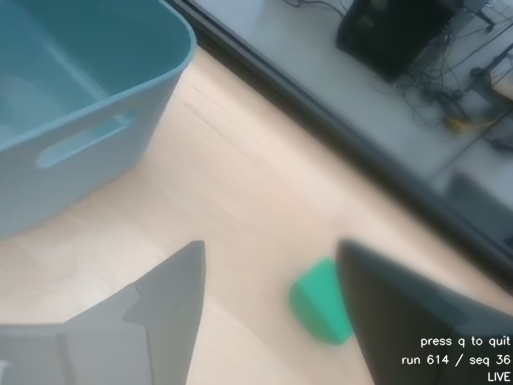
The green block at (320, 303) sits 18.1 cm from the camera.
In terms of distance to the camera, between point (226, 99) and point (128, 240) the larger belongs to point (226, 99).
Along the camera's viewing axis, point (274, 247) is 21.4 cm out.
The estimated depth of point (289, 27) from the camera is 221.3 cm.
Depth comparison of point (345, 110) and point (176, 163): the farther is point (345, 110).
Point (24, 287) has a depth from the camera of 15.1 cm.
